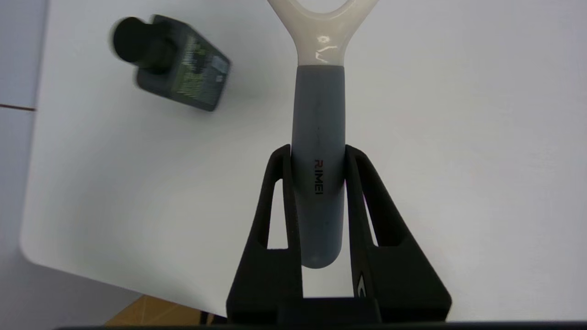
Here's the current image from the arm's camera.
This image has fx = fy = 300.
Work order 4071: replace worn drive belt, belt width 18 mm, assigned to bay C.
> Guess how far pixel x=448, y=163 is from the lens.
315 mm
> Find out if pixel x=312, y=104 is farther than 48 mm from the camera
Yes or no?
yes
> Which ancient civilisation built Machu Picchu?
Machu Picchu was built by the Inca.
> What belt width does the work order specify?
18 mm
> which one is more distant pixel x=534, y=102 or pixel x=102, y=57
pixel x=102, y=57
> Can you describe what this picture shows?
A black gripper holds a utensil by its handle over a white surface, with a small dark bottle lying nearby.
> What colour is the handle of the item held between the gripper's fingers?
Grey
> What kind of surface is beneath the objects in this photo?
They are above a plain, smooth white surface that looks like a tabletop.
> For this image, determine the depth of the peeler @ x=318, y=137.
112 mm
